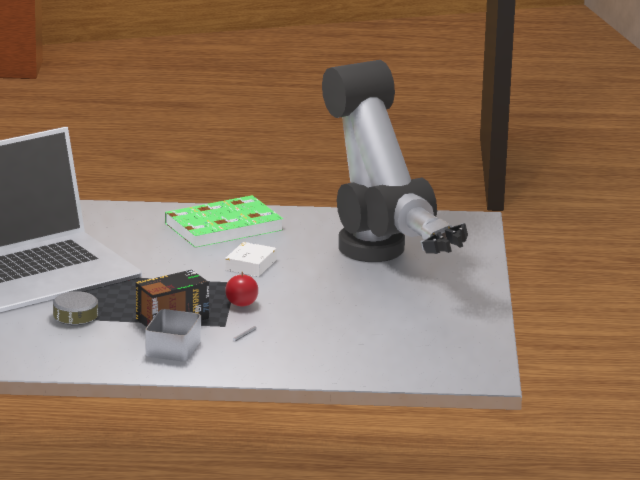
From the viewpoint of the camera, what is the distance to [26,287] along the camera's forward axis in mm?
4942

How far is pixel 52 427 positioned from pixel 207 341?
120.8 cm

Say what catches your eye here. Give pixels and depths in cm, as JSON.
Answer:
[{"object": "bin", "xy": [173, 335], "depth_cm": 467.5}]

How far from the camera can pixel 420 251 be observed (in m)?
5.176

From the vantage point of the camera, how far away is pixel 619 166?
7.451 metres

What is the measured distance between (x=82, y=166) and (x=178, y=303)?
2602 mm

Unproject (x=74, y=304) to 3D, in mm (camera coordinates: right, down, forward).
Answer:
(-462, 121, 4822)

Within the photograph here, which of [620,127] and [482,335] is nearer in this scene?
[482,335]

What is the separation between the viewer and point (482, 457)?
579.9cm

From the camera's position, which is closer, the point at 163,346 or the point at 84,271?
the point at 163,346

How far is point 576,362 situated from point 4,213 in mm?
1744

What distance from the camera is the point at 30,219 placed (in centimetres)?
512.9

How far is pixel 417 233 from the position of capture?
4972 millimetres

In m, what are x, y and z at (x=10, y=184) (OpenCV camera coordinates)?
(-0.616, -0.110, 5.100)

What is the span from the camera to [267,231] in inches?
206.40

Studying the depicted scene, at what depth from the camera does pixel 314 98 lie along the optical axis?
7.913 metres

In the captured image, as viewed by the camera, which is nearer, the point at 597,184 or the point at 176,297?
the point at 176,297

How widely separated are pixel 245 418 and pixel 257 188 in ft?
4.604
